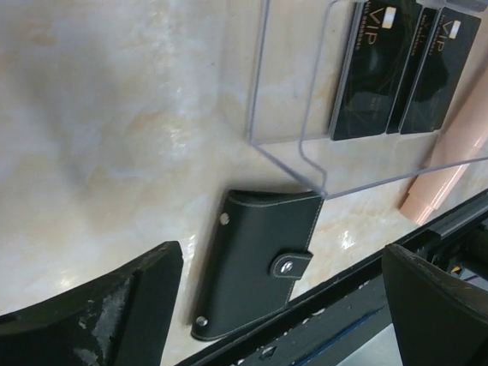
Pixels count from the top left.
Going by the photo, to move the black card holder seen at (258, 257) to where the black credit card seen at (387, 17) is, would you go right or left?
right
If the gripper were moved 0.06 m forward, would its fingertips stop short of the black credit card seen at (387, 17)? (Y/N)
Y
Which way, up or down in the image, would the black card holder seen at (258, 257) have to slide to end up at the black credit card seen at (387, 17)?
up
